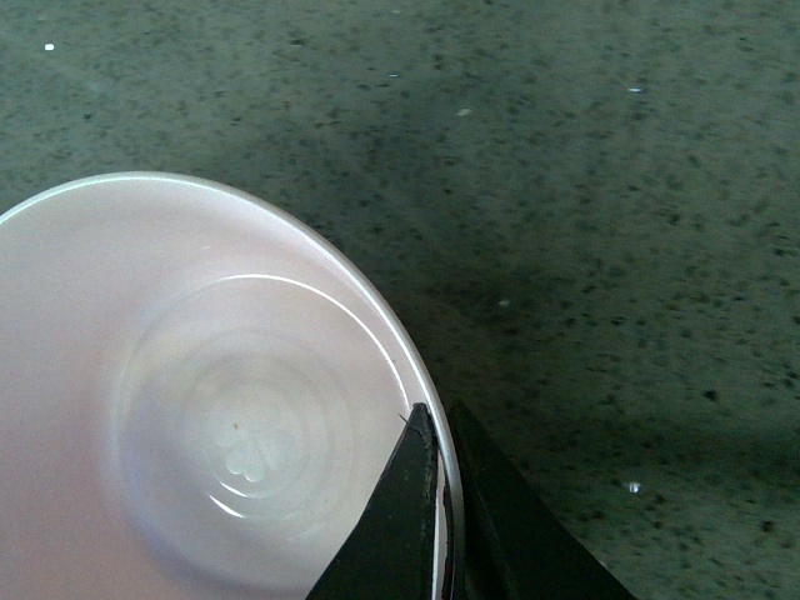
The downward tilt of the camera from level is 70 deg.
